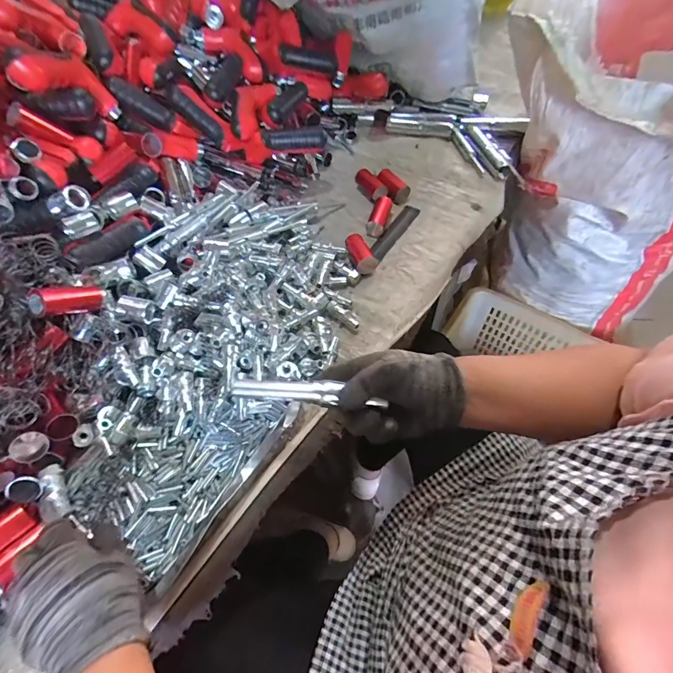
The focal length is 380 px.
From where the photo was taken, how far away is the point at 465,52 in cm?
73.0

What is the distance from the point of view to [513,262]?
2.891 feet

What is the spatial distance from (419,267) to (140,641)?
0.51m

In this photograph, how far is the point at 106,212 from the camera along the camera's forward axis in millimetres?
507

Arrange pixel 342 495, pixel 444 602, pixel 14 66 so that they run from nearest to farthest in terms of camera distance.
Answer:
pixel 444 602
pixel 14 66
pixel 342 495

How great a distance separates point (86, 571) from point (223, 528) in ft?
0.43

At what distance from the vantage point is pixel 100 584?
28.8 cm

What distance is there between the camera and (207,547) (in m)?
0.38

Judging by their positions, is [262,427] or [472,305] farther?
[472,305]

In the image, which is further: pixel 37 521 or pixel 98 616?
pixel 37 521

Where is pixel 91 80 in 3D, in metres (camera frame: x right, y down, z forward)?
(-0.333, -0.348, 0.513)

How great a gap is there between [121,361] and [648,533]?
1.532 feet

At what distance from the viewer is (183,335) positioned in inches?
16.74

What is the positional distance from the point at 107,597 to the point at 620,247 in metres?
0.87

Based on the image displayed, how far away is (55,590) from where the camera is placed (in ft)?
0.89

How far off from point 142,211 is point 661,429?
1.993 ft

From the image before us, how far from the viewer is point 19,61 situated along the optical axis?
0.43 m

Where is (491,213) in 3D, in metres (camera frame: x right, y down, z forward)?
(0.259, -0.206, 0.632)

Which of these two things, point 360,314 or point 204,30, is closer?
point 360,314

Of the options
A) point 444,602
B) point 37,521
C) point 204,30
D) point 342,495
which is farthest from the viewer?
point 342,495

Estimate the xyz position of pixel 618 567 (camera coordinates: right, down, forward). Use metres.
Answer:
(0.133, 0.109, 0.178)

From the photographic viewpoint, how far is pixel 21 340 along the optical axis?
1.311ft

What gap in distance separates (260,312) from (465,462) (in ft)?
1.16
